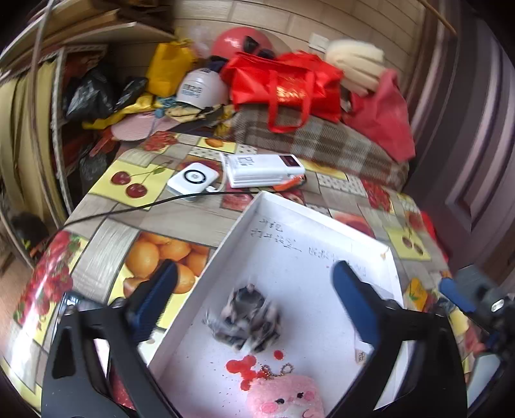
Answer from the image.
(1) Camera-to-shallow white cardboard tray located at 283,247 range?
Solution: 272 mm.
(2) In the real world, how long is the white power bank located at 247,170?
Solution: 152 mm.
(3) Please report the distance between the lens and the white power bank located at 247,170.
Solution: 348 mm.
